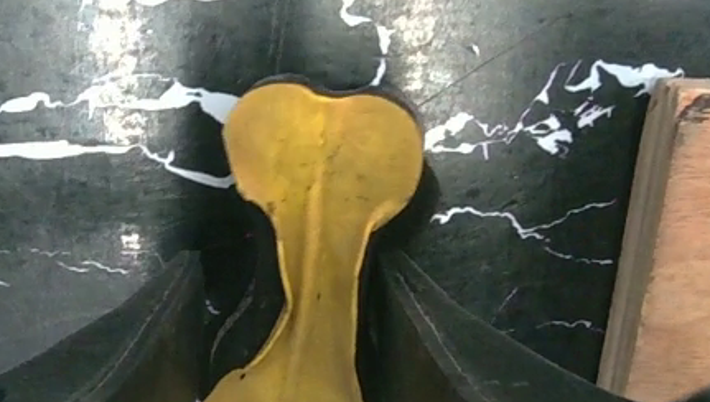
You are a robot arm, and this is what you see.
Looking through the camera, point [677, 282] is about 15.0 cm away.
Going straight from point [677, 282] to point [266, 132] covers 8.8 cm.
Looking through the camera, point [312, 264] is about 13.5 cm away.
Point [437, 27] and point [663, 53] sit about 4.6 cm from each other.
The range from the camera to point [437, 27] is 14.2 cm.
